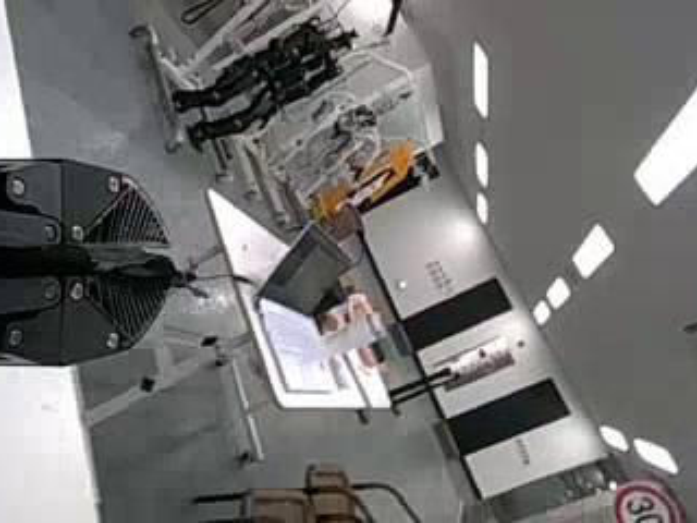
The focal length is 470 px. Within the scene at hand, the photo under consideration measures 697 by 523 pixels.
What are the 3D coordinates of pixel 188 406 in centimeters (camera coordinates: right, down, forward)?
(-66.9, 60.5, 193.2)

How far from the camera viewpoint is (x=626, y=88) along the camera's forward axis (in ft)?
10.187

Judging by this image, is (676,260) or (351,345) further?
(676,260)

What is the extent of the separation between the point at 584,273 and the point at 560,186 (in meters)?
1.109

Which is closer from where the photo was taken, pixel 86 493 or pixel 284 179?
pixel 86 493

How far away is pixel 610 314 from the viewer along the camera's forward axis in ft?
17.914

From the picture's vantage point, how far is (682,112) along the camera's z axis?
2610 millimetres

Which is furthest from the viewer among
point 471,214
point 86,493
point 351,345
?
point 471,214

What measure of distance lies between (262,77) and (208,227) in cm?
108.5

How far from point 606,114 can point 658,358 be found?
2.604 meters

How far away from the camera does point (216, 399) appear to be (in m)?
2.168

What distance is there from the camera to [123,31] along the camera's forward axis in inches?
122.25

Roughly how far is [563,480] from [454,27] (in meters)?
8.002

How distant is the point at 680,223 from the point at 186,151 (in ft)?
11.066

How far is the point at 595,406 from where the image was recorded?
8.378m

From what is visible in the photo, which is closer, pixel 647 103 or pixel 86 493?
pixel 86 493

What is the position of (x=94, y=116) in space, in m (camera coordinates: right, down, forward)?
(-1.259, -0.720, 2.256)

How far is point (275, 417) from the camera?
106.02 inches

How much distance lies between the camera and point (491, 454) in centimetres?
904.4

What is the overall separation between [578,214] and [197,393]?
427.6 centimetres

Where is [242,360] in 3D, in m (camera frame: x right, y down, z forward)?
(-0.550, 0.514, 2.425)

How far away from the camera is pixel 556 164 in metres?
4.810

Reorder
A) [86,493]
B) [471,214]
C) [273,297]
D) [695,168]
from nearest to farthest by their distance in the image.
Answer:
[86,493] → [273,297] → [695,168] → [471,214]
